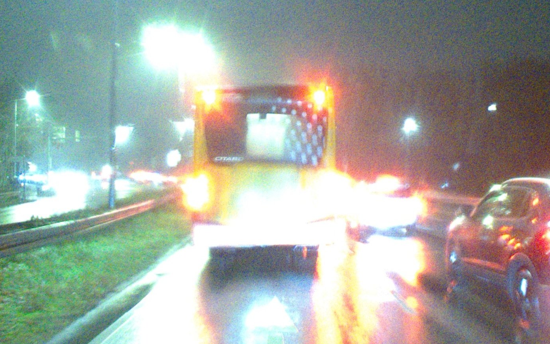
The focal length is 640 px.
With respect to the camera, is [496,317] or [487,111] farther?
[487,111]

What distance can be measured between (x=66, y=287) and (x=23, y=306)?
1085 mm

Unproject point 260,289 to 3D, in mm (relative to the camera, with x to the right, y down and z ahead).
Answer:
(-244, 1885, 10708)

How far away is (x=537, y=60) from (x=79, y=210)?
40287mm

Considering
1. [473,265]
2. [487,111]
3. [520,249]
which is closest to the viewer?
[520,249]

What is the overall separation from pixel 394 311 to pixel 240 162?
416 centimetres

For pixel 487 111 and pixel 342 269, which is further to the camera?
pixel 487 111

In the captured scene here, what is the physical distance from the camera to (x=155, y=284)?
9.73 metres

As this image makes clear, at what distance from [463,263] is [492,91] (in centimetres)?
4230

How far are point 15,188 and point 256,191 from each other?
40655mm

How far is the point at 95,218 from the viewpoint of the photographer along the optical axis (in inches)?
512

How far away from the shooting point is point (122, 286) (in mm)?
9294

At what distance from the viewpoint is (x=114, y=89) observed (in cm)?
1586

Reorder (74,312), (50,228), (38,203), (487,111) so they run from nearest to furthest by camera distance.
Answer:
1. (74,312)
2. (50,228)
3. (38,203)
4. (487,111)

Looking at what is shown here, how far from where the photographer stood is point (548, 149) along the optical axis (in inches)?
1223

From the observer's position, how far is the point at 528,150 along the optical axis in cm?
3198

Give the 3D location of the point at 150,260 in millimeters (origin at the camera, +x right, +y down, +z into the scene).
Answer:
(-2282, 1554, 11798)

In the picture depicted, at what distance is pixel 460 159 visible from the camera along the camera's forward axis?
61.4 m

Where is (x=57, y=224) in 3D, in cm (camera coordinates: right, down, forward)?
(-378, 87, 1129)

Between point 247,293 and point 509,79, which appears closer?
point 247,293

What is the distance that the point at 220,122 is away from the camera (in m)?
10.7

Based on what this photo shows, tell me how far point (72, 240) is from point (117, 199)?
7.07 m

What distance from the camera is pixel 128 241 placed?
46.0ft
